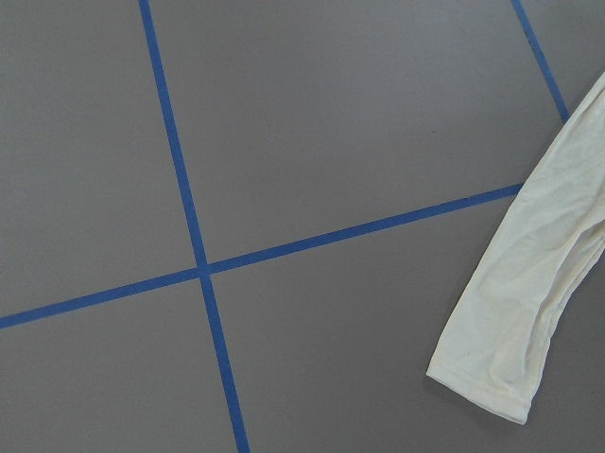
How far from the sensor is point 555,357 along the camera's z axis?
40.5 centimetres

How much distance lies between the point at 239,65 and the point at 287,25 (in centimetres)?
7.0

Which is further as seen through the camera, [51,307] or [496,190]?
[496,190]

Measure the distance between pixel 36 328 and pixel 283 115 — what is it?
30.4cm

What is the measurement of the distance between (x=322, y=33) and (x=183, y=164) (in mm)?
204

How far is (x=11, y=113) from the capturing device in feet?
1.427

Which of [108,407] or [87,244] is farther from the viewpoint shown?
[87,244]

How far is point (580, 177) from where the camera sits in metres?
0.439

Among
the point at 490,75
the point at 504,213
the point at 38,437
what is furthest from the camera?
the point at 490,75

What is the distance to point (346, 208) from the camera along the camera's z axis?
1.404ft

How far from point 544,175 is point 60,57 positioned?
505 mm

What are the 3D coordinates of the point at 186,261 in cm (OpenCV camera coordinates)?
(-10.8, 3.1, 41.0)

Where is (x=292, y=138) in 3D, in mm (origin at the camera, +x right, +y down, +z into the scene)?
(-10, -91, 441)

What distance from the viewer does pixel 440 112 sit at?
17.91 inches

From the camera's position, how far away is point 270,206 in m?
0.425

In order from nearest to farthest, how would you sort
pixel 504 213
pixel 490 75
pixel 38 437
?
pixel 38 437 < pixel 504 213 < pixel 490 75

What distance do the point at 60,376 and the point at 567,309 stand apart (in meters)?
0.466

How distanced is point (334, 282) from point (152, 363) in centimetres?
17.7

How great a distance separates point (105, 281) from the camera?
40.2cm

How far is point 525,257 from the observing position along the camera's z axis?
0.418 meters

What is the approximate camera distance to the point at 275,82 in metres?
0.454

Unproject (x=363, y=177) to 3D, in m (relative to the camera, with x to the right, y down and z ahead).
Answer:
(0.060, -0.051, 0.436)

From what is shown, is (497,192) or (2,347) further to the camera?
(497,192)
